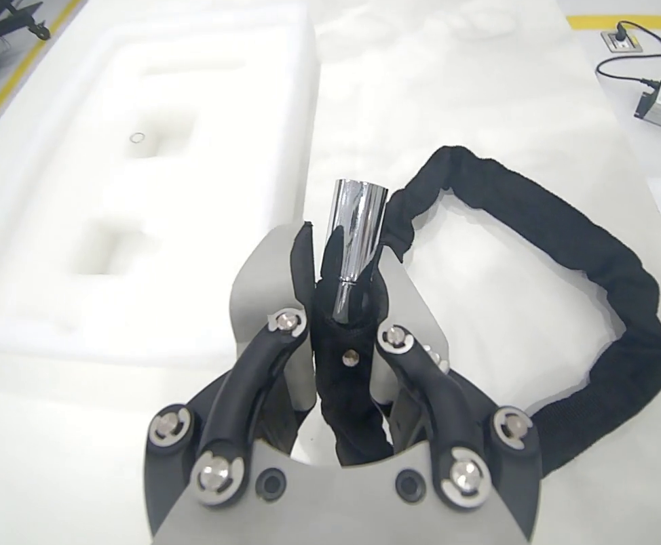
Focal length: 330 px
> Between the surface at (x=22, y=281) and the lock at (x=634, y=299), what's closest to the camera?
The lock at (x=634, y=299).
